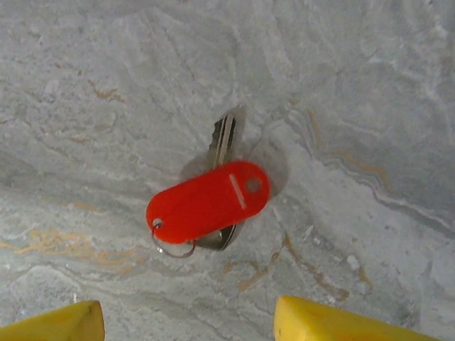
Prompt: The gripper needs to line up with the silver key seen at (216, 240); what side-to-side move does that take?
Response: 1.2 centimeters to the right.

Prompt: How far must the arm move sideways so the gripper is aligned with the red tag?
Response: Maybe 0.7 centimeters to the right.

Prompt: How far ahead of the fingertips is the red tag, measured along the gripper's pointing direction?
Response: About 4.1 centimeters.

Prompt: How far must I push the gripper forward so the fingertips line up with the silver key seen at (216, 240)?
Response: 4.1 centimeters.

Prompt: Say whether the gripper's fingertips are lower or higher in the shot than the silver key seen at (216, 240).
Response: The gripper's fingertips are lower in the shot.

